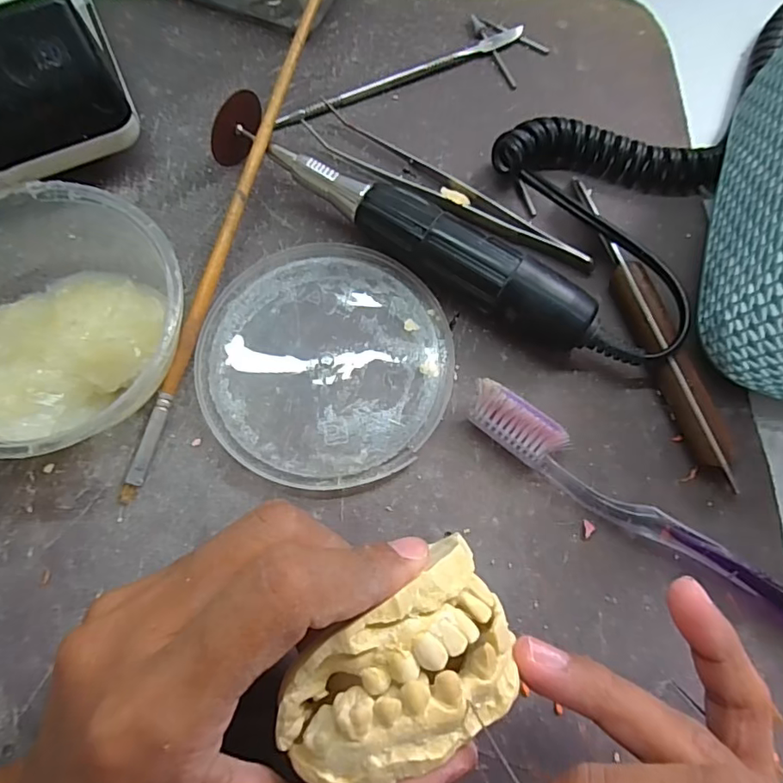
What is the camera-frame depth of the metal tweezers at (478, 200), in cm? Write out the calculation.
Edge pixels: (323, 108), (592, 268)
Actual span parallel to the image plane ≈ 14.4 cm
Apparent span = √((592 - 323)² + (268 - 108)²) = 313 px
Focal length ≈ 530 px
Distance from the camera = focal length · actual span / apparent span = 530 · 14.4 / 313 = 24.4 cm
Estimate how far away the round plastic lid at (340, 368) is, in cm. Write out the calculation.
Edge pixels: (193, 366), (454, 366)
Actual span parallel to the image plane ≈ 11.0 cm
Apparent span = 454 - 193 = 261 px
Distance from the camera = focal length · actual span / apparent span = 530 · 11.0 / 261 = 22.3 cm
